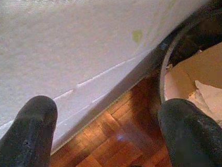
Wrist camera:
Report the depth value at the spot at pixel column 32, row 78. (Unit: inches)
5.2
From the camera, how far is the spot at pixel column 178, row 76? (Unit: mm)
511
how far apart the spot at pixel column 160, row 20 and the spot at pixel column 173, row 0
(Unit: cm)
2.7
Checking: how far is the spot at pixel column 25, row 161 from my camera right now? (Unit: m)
0.058
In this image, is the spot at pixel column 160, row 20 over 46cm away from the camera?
no
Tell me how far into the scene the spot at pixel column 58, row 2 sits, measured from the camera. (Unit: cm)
9.9
